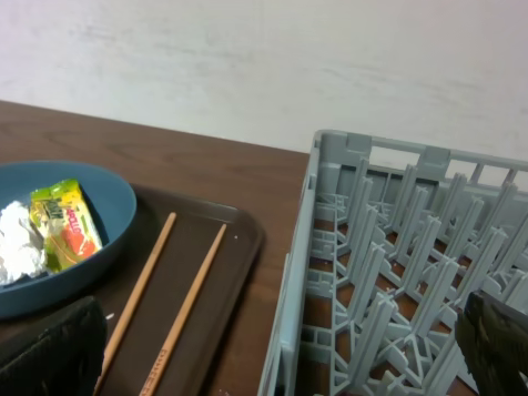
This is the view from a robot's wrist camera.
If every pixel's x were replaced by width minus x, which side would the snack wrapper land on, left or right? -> Right
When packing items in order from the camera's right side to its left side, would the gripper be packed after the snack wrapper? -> No
